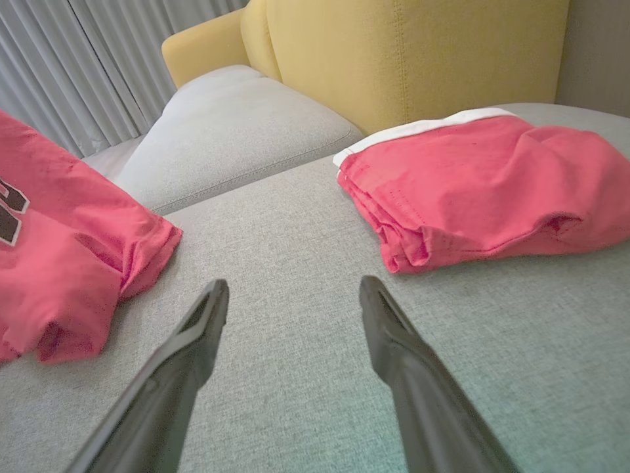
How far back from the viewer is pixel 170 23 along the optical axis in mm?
2987

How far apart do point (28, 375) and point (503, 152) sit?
1.197 feet

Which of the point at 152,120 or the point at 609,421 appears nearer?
the point at 609,421

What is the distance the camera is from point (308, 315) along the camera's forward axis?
0.623 ft

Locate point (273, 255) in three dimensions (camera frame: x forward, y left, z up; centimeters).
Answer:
(24.4, 3.2, -1.5)

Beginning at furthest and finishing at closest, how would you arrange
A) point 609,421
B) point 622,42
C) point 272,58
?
1. point 272,58
2. point 622,42
3. point 609,421

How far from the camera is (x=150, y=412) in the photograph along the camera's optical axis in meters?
0.058

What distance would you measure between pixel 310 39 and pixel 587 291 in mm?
861

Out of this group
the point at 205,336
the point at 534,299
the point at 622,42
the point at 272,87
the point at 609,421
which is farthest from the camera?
the point at 272,87

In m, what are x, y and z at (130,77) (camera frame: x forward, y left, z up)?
(3.069, 1.774, 1.526)

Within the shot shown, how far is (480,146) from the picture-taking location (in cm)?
25.2

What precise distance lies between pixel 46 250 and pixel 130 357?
4.02 inches

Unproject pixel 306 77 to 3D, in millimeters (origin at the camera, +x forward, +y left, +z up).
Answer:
(1003, 27, 471)

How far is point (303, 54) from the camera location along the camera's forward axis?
0.955 metres

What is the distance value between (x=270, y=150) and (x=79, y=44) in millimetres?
3434

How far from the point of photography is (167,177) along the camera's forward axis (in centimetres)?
58.8

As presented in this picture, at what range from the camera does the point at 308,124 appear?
2.076 feet

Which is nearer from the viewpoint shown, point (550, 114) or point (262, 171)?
point (550, 114)

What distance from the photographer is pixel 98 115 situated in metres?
3.119

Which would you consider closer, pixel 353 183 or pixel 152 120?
pixel 353 183

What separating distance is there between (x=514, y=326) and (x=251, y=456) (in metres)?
0.138

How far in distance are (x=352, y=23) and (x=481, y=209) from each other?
1.694 feet

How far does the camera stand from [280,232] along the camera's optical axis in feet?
0.885
